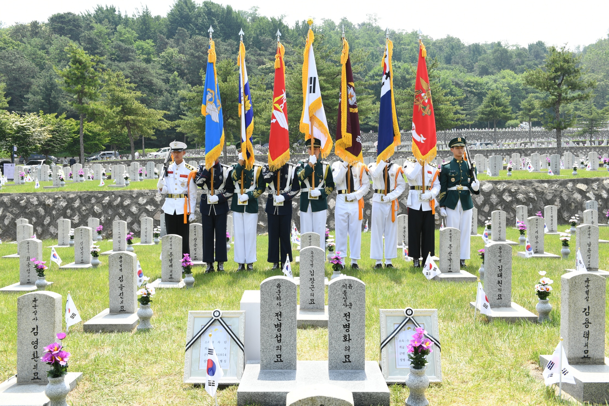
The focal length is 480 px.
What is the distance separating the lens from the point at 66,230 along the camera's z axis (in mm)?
13859

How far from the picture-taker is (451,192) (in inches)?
380

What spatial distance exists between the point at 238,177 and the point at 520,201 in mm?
11894

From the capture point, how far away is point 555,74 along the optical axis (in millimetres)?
28734

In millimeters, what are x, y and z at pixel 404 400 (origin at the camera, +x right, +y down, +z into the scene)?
(883, 1740, 4223)

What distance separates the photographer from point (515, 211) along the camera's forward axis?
56.3 feet

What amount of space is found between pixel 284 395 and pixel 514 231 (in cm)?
1298

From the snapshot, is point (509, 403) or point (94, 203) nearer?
point (509, 403)

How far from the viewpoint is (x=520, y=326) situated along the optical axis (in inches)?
233

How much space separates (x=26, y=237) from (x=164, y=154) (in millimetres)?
28796

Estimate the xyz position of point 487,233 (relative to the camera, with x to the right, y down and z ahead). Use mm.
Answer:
(4785, 788, 12531)

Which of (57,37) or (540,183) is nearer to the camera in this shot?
(540,183)

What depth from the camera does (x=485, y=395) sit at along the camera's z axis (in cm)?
427

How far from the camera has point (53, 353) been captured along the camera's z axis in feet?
12.4

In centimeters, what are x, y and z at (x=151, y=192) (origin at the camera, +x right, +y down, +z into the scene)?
(-558, -39, 1748)

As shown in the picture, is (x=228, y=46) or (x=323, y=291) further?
(x=228, y=46)

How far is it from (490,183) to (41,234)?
53.5 feet

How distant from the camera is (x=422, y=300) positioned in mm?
6984

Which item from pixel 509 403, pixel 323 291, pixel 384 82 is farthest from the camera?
pixel 384 82

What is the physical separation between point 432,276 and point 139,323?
451 cm

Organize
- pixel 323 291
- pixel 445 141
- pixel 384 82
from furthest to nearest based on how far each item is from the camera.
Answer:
pixel 445 141 > pixel 384 82 > pixel 323 291

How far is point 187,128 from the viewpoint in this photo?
1155 inches

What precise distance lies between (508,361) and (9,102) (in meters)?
57.3
